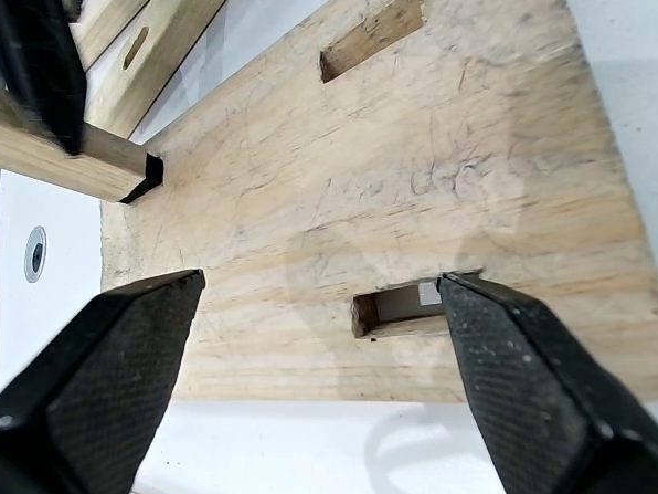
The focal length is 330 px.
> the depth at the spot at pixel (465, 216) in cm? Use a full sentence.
From the viewpoint of this photo, the spot at pixel (465, 216) is 10.1 cm away.
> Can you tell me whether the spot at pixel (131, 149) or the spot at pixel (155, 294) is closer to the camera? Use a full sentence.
Between the spot at pixel (131, 149) and the spot at pixel (155, 294), the lens is nearest to the spot at pixel (155, 294).
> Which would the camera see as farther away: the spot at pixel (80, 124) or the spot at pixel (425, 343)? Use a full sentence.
Between the spot at pixel (80, 124) and the spot at pixel (425, 343), the more distant from the lens is the spot at pixel (80, 124).
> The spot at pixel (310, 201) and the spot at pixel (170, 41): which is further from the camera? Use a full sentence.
Of the spot at pixel (310, 201) and the spot at pixel (170, 41), the more remote from the camera is the spot at pixel (170, 41).
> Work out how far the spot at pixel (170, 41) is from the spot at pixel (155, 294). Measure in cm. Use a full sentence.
The spot at pixel (170, 41) and the spot at pixel (155, 294) sit about 22.1 cm from each other.
